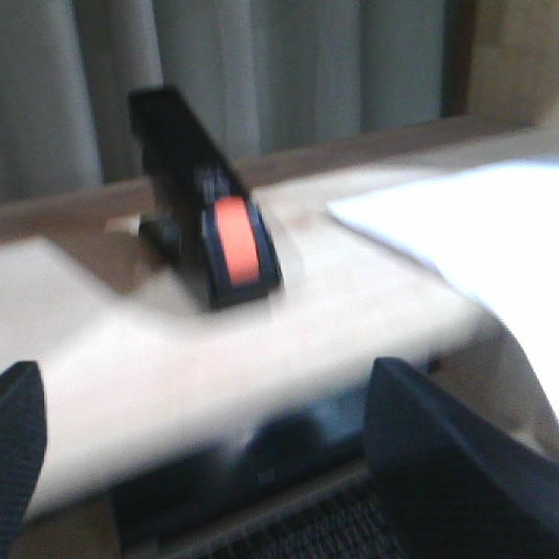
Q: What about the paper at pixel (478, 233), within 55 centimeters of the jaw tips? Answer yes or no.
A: Yes.
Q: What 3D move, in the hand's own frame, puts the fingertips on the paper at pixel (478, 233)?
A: 16.6 centimeters to the right, 4.4 centimeters down, 22.1 centimeters forward.
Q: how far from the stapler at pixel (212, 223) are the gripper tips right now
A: 15.2 centimeters.
